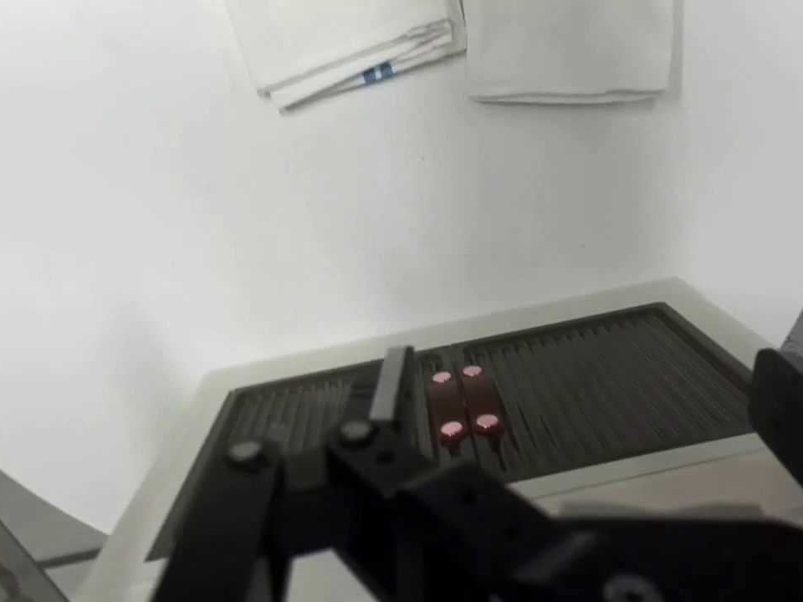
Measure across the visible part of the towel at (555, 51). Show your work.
Real size: about 16.3 cm
Edge pixels: (467, 51), (672, 51)
Size in the image = 672 - 467 = 205 px
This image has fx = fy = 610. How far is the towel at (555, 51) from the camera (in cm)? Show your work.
Distance from the camera = focal length * real size / size in the image = 610 * 16.3 / 205 = 48.5 cm
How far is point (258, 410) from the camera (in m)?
0.494
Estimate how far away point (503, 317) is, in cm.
56.5
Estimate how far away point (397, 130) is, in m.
0.513
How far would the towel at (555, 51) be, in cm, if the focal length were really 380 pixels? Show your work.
Distance from the camera = focal length * real size / size in the image = 380 * 16.3 / 205 = 30.2 cm
